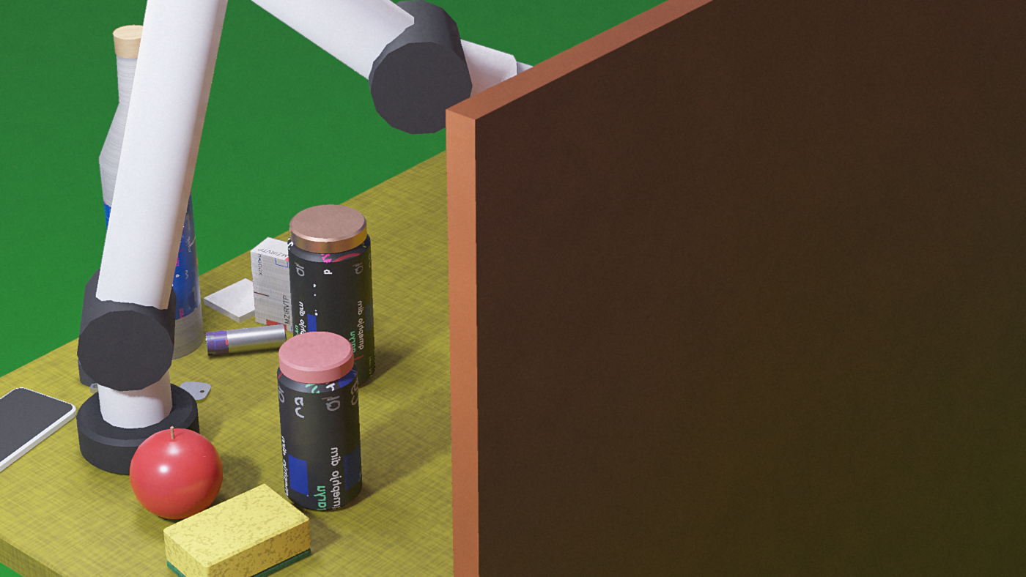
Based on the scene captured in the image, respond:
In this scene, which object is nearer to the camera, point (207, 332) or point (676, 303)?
point (676, 303)

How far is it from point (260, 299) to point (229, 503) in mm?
330

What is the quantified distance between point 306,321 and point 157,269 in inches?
7.14

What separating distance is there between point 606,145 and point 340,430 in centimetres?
50.5

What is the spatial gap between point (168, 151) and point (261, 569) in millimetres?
326

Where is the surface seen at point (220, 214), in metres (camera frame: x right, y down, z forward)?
(-0.496, -0.125, 3.484)

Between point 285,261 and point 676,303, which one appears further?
point 285,261

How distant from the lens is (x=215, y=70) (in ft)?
13.146

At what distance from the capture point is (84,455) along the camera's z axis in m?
1.691

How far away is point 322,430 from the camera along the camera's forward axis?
5.225 ft

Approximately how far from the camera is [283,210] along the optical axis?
3498 millimetres

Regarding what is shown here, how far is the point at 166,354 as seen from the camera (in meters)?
1.633

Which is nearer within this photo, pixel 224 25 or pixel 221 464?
pixel 221 464

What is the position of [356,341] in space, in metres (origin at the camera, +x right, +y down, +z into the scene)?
(-0.135, 0.046, 1.766)

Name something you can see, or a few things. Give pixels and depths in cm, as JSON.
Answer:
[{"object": "battery", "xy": [245, 340], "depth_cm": 183.5}, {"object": "jar", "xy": [319, 421], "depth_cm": 158.8}]

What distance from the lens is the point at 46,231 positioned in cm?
343.3

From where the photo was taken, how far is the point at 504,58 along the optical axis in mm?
1565

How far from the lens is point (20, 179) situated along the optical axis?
360.0cm
